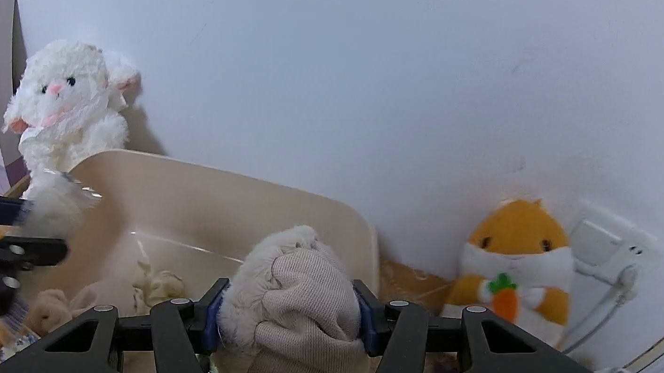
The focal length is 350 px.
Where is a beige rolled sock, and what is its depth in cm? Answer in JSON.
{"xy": [298, 300], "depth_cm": 10.1}
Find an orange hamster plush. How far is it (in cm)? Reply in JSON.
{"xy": [515, 267], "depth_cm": 23.8}
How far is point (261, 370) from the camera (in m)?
0.102
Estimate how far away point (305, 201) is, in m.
0.296
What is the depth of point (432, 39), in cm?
23.2
